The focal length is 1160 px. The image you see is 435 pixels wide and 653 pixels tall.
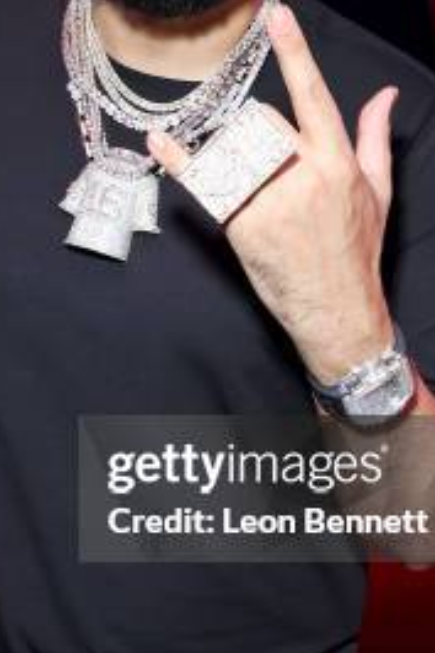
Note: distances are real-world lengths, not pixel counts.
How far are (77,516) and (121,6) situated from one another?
0.51 metres

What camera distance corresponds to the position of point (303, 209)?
965 millimetres

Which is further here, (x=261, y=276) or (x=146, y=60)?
(x=146, y=60)

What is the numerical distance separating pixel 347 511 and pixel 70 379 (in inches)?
11.6

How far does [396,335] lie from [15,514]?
1.39ft

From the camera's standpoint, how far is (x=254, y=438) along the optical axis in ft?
3.78

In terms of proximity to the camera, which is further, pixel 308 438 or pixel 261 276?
pixel 308 438

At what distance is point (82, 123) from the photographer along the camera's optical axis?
3.83 ft

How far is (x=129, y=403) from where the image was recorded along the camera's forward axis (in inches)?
44.5

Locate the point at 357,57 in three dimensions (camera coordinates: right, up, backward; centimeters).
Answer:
(15, 28, -119)

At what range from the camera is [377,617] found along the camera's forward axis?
6.43 ft

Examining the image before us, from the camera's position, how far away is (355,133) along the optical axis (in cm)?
116

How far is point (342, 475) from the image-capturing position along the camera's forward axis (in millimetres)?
1102

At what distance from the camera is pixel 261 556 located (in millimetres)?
1161

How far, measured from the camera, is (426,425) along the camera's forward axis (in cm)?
107

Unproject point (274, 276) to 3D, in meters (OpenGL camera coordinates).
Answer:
(0.05, 0.04, -0.99)

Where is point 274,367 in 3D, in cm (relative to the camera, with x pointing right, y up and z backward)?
(5, -4, -113)

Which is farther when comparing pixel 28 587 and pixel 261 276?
pixel 28 587

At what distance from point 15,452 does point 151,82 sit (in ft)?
1.32

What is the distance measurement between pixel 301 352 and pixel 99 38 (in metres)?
0.43

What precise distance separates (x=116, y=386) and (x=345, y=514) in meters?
0.26
